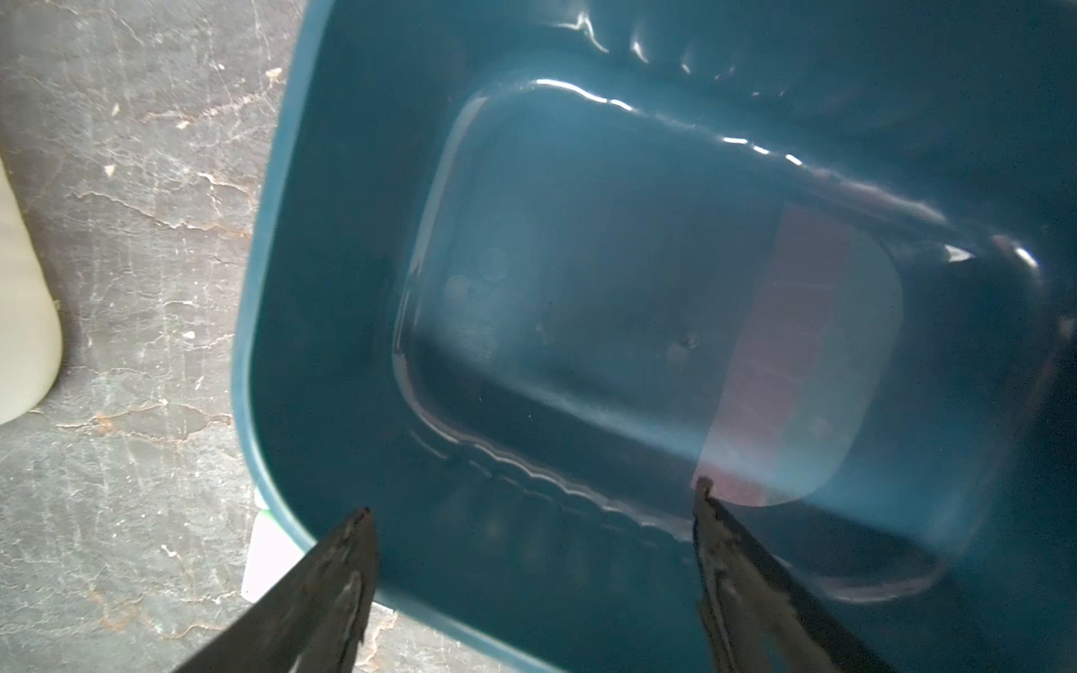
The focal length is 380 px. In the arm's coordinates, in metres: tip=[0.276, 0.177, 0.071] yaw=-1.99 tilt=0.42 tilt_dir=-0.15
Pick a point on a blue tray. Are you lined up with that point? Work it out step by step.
Blue tray: at (645, 246)
Where the gripper would land: (550, 454)
Offset right in the picture ≈ 0.035 m
Offset up in the picture ≈ 0.077 m
Picture right, in the arm's axes = (cos(yaw), sin(yaw)) = (cos(-1.99), sin(-1.99)) = (-0.407, -0.913)
Picture up, in the arm's axes = (-sin(yaw), cos(yaw)) = (0.913, -0.407)
Move = offset right * picture right + offset up * picture up = 0.035 * (-0.407, -0.913) + 0.077 * (0.913, -0.407) = (0.056, -0.063) m
Goal = tip + move = (0.276, 0.177) + (0.056, -0.063) = (0.332, 0.114) m
Distance to move = sqrt(0.056^2 + (-0.063)^2) = 0.084 m
Lined up (within 0.02 m)? 0.084 >= 0.02, so no
